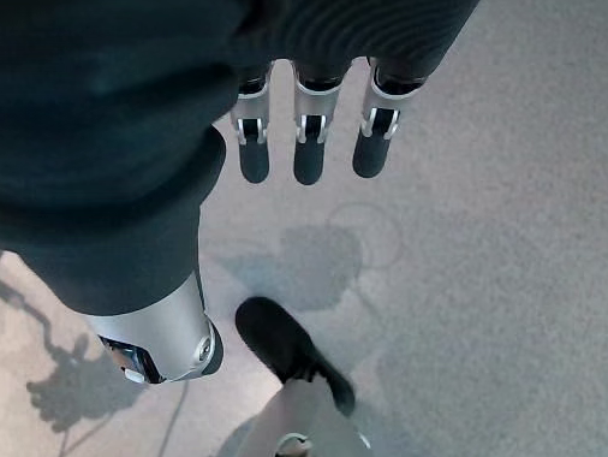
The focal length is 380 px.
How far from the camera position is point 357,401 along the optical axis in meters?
0.48

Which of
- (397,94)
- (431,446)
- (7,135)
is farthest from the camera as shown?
(431,446)

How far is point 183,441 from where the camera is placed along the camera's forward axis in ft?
1.58

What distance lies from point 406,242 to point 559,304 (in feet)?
0.62

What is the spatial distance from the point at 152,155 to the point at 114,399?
1.823 feet

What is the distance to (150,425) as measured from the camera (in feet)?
1.63

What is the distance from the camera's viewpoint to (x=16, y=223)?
67 mm

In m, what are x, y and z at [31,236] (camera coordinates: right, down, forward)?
(-0.052, 0.001, 0.068)

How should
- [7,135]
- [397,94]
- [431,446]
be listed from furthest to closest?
[431,446] → [397,94] → [7,135]

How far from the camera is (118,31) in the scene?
5.0 centimetres

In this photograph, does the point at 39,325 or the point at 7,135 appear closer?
the point at 7,135

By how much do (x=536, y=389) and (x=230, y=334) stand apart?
378mm

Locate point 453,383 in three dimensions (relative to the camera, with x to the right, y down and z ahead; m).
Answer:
(0.182, 0.189, 0.472)

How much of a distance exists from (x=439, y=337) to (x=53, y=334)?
528mm

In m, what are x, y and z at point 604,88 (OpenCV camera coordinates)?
(0.367, -0.170, 0.515)

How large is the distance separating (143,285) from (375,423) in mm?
462

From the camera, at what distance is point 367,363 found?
48.2 centimetres

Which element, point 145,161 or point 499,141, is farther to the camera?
point 499,141

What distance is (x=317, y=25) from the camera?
7.7 cm

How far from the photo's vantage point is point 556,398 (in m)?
0.46

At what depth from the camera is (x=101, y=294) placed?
8.9 cm

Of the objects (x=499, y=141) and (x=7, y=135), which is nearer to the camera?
(x=7, y=135)

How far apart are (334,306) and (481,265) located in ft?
0.61
